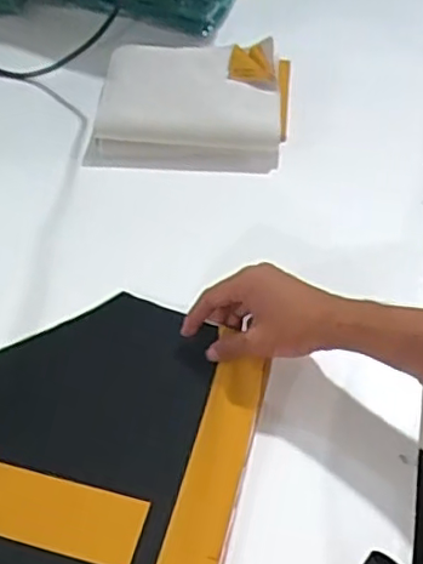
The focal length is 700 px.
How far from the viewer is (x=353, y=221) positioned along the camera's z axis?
2.472 ft

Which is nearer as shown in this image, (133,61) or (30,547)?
(30,547)

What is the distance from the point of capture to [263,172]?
788 mm

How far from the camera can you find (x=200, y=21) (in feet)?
3.039

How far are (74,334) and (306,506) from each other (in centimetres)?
26.9

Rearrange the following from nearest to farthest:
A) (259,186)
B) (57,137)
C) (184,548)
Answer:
(184,548), (259,186), (57,137)

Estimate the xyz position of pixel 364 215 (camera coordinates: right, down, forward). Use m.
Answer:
(0.166, -0.072, 0.752)

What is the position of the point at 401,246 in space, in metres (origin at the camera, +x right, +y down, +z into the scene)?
(0.201, -0.037, 0.729)

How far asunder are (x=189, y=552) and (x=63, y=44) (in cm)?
74.0

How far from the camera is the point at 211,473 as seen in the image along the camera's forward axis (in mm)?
560

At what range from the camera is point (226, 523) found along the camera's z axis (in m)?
0.542

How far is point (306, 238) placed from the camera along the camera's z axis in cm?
75.5

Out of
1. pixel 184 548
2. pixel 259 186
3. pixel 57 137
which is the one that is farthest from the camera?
pixel 57 137

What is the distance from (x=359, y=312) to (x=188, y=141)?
1.087 feet

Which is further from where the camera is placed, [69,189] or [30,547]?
[69,189]

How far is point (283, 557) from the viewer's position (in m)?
0.521

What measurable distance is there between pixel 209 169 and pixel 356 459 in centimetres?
35.8

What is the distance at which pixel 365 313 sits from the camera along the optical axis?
0.547 m

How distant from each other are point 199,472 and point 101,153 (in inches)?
15.65

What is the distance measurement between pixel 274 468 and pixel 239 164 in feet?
1.208

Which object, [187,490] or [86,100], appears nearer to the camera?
[187,490]

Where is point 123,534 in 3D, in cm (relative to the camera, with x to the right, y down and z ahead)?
(-6.8, 19.4, 53.6)

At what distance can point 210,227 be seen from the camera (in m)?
0.804
